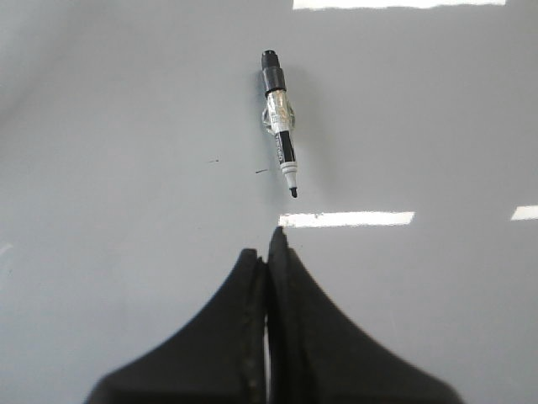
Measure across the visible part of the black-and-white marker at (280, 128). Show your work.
True size ≈ 13.1 cm
Edges: (262, 54), (297, 194)
Size in the image = √((297 - 262)² + (194 - 54)²) = 144 px
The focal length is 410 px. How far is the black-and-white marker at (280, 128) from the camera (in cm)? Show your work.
Depth = focal length · true size / size in the image = 410 · 13.1 / 144 = 37.3 cm
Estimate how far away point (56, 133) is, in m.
0.376
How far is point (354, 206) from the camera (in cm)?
37.2
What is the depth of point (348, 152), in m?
0.381
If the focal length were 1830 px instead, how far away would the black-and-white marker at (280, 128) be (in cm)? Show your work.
Depth = focal length · true size / size in the image = 1830 · 13.1 / 144 = 166.5 cm
